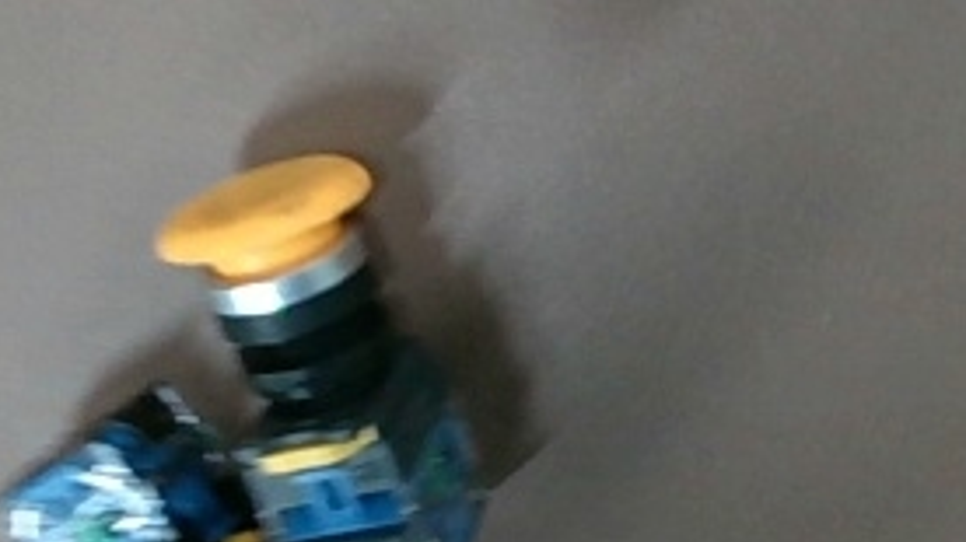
**What's the z-distance of the yellow-capped button at pixel (267, 222) from the camera?**
22.8 cm, roughly.

**Give the true size of the yellow-capped button at pixel (267, 222) along its longest axis.**
That's around 3.9 cm.

